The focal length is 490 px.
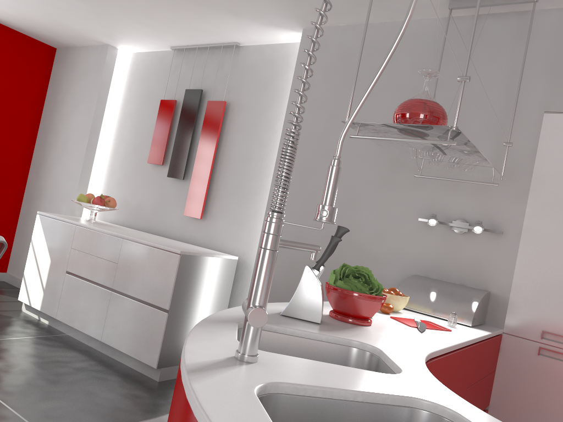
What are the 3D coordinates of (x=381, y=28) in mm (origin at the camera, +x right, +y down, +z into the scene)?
(649, -1179, 3155)

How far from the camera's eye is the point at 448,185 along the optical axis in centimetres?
277

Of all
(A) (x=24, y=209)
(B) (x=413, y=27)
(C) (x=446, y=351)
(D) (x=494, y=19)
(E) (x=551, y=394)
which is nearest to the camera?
(C) (x=446, y=351)

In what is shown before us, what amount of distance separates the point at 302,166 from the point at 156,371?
169 cm

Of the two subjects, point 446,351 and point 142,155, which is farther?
point 142,155

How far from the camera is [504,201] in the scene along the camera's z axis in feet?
8.51

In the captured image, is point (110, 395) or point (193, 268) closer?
point (110, 395)

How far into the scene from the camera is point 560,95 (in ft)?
8.27

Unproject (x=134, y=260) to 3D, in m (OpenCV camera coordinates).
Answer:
(-1.04, 0.35, 3.45)

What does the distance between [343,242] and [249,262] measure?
0.94m

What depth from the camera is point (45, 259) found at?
13.4 feet

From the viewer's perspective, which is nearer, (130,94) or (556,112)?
(556,112)

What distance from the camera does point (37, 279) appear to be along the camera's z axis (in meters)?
4.09

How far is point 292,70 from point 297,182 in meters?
0.99

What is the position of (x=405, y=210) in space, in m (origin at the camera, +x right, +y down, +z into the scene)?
(0.74, 0.00, 2.89)

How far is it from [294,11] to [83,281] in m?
2.52

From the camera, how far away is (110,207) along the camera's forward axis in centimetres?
428

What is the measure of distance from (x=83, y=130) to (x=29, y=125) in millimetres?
838

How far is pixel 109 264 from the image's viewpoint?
11.8 ft

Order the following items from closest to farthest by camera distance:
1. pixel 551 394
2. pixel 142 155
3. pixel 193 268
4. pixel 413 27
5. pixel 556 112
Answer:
pixel 551 394
pixel 556 112
pixel 413 27
pixel 193 268
pixel 142 155

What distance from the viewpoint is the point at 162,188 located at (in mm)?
4405

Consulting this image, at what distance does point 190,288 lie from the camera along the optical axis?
132 inches

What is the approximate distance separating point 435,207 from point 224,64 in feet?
7.60
